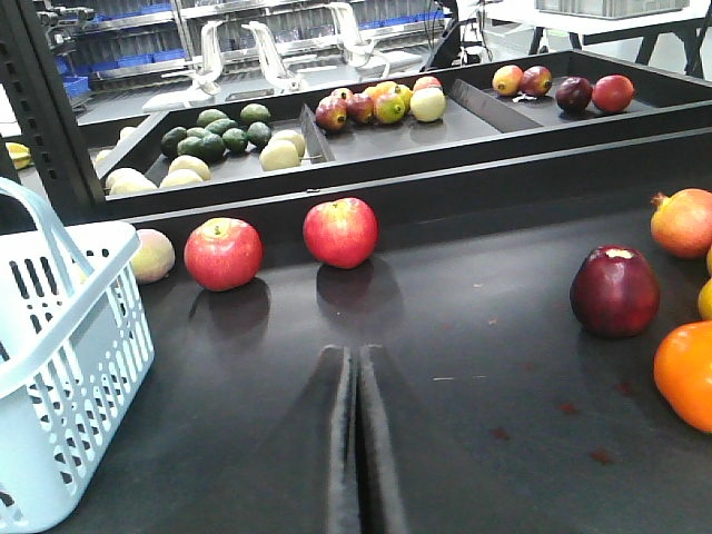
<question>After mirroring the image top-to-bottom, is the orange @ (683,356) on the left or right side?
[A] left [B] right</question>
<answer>B</answer>
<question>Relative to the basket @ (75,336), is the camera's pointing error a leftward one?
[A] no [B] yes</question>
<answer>A</answer>
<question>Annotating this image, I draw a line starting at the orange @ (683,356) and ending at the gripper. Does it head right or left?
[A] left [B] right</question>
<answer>A</answer>
